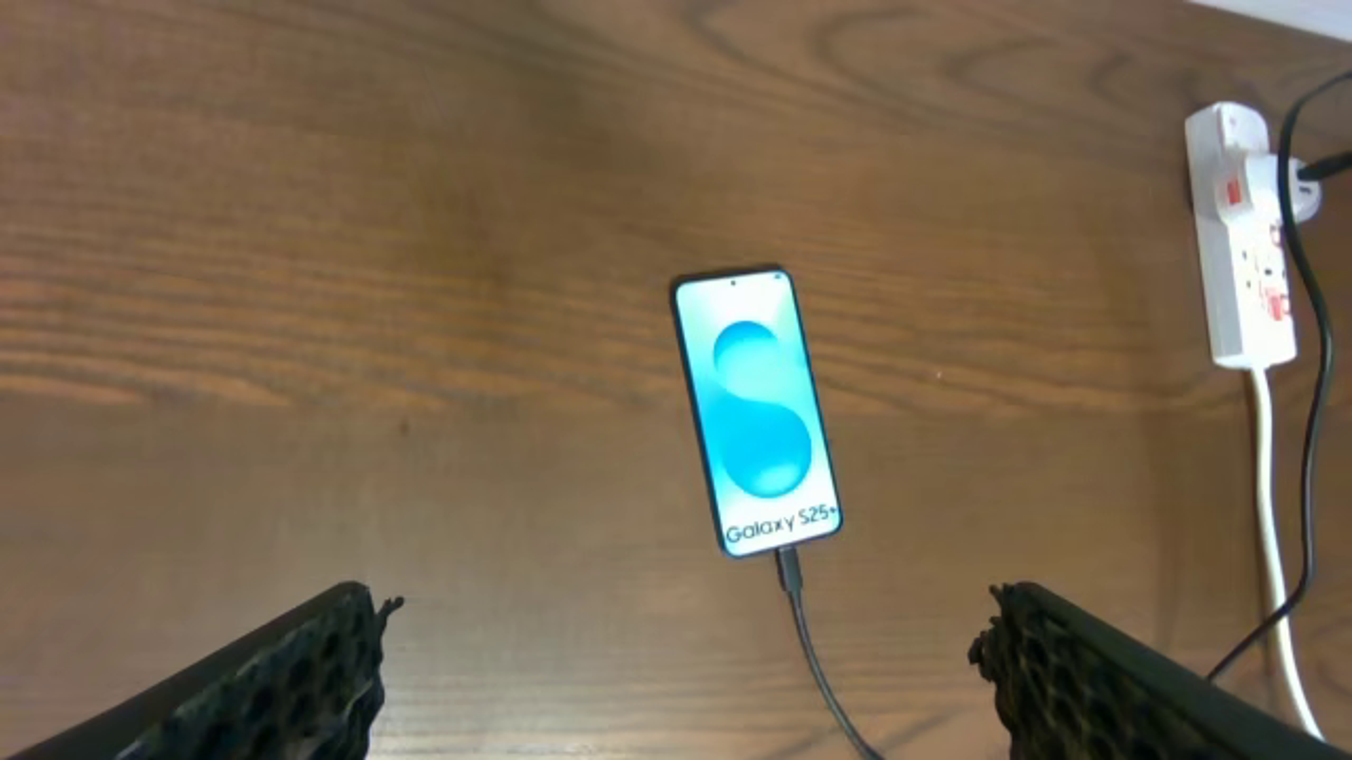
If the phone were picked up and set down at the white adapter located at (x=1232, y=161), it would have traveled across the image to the right.
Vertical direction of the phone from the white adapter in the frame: down
